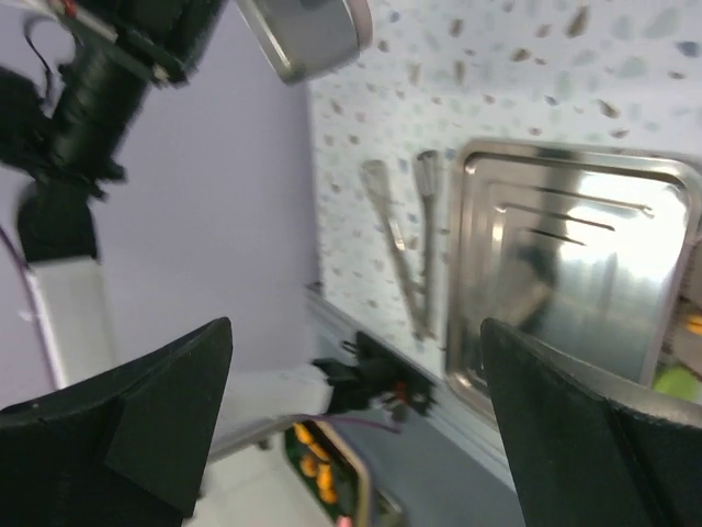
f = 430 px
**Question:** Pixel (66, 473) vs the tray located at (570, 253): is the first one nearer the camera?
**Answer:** Yes.

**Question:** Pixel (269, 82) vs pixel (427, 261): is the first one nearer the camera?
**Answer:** No.

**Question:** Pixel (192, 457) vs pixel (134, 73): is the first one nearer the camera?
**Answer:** Yes.

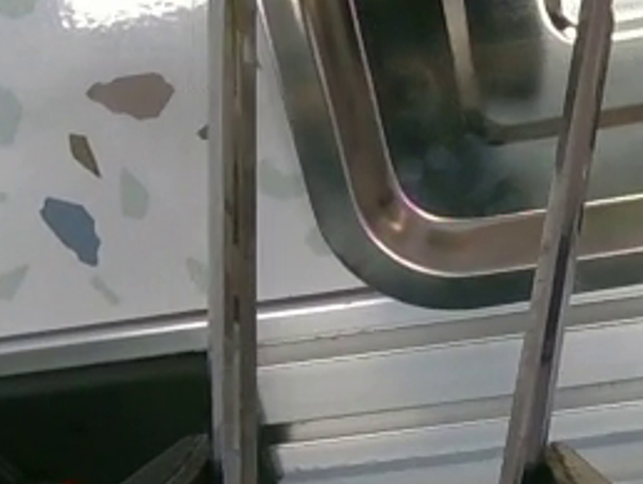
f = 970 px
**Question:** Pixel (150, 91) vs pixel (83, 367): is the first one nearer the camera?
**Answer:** Yes.

